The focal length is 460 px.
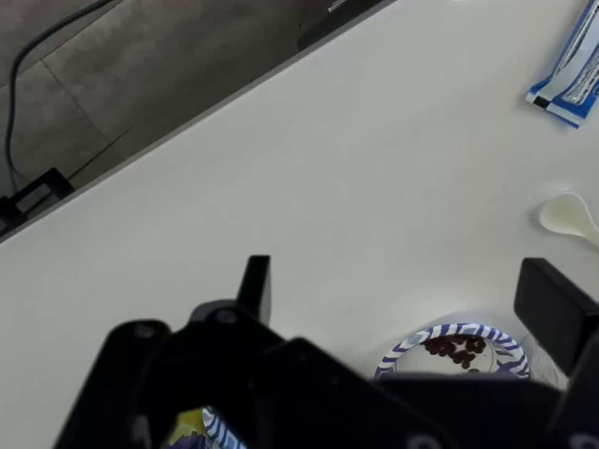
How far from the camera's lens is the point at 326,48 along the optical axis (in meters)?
0.327

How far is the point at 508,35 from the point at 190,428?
463 mm

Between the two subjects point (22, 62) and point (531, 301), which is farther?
point (22, 62)

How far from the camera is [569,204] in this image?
0.382m

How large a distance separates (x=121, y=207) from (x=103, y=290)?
0.296 ft

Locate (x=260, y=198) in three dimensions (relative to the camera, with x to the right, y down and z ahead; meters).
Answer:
(-0.032, -0.022, 0.382)

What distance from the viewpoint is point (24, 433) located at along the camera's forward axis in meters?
0.514

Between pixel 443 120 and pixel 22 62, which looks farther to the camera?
pixel 22 62

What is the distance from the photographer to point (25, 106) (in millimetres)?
1141

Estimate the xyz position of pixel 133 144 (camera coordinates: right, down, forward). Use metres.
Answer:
(-0.429, -0.208, 1.194)

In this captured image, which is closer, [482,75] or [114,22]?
[482,75]

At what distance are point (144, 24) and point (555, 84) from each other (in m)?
0.981

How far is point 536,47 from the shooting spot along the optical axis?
327 mm

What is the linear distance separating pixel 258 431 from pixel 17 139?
51.94 inches

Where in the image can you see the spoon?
[568,215]

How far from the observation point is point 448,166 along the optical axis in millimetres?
370

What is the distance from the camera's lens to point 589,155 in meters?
0.365

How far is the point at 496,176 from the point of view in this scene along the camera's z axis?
37.4cm
